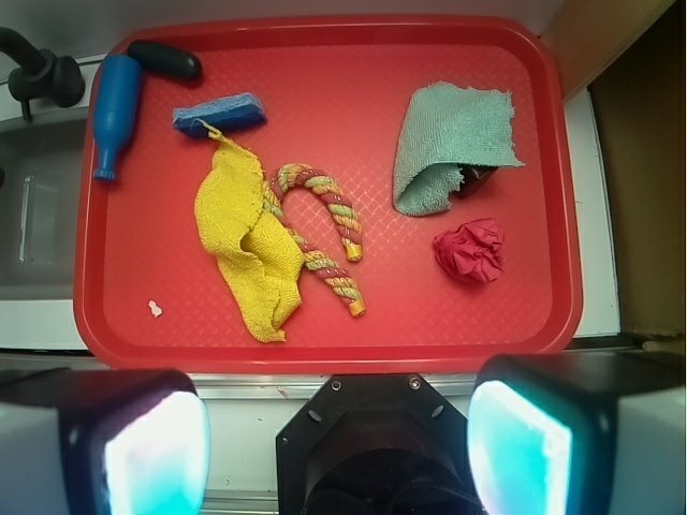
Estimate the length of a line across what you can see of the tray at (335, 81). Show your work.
Actual size ≈ 43.2 cm
Edge pixels: (81, 194), (572, 194)
Size in pixels = 572 - 81 = 491 px
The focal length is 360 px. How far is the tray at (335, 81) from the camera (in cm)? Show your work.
Depth = focal length * actual size / size in pixels = 360 * 43.2 / 491 = 31.7 cm
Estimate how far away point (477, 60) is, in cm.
32.2
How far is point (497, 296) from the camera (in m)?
0.30
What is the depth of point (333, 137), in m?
0.32
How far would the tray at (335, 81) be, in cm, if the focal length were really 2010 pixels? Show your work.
Depth = focal length * actual size / size in pixels = 2010 * 43.2 / 491 = 176.8 cm
